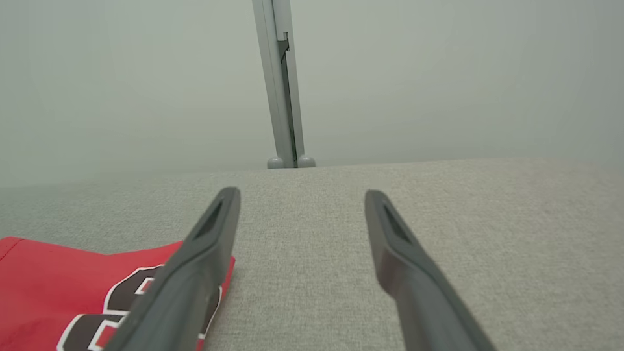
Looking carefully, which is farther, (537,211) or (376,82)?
(376,82)

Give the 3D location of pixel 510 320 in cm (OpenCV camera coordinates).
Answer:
(12.5, 9.2, 19.6)

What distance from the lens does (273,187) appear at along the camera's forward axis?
1.212ft

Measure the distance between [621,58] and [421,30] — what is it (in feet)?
1.220

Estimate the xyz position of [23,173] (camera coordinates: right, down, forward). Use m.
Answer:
(-0.765, -0.006, 0.799)

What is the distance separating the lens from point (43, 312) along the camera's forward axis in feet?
0.670

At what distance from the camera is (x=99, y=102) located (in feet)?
2.256

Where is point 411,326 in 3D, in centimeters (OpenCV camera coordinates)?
(2.2, 3.3, 6.9)

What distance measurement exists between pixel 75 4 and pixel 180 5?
0.700ft

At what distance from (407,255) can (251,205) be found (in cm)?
27.0

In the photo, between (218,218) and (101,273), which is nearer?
(218,218)

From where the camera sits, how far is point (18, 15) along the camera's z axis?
0.606 m

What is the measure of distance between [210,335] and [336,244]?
4.65 inches

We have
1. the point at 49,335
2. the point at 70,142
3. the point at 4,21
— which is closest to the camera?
the point at 49,335

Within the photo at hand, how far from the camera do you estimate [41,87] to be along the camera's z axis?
679mm

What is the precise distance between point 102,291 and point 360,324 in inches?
7.09

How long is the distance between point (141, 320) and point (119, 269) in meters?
0.216

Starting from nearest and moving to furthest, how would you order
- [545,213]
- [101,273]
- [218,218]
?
[218,218] → [101,273] → [545,213]

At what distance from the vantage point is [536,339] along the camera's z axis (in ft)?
0.603

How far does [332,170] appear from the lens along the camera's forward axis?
1.347 ft

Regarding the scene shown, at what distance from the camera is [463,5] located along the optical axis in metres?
0.550

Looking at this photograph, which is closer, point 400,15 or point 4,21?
point 400,15

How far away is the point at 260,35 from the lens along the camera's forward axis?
0.600 metres
